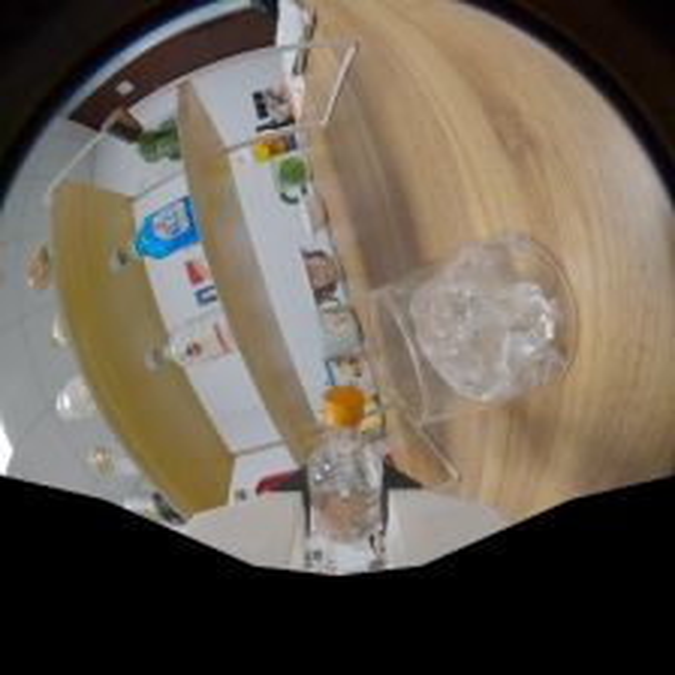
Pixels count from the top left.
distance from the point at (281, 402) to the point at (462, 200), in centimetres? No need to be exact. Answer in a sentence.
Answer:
The actual distance between the point at (281, 402) and the point at (462, 200) is close to 19 cm.
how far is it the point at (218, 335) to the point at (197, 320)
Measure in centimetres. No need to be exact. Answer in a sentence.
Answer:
The real-world distance between the point at (218, 335) and the point at (197, 320) is approximately 2 cm.
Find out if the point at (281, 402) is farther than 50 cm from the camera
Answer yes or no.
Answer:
no
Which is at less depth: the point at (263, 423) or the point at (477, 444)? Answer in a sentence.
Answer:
In the comparison between the point at (263, 423) and the point at (477, 444), the closer to the camera is the point at (477, 444).
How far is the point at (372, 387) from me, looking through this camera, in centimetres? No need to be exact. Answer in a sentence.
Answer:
The point at (372, 387) lies at roughly 65 cm from the camera.
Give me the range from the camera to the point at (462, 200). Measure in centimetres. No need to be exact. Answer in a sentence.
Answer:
Relative to the camera, the point at (462, 200) sits at a depth of 13 cm.
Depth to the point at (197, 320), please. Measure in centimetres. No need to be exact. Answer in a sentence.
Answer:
The point at (197, 320) has a depth from the camera of 18 cm.
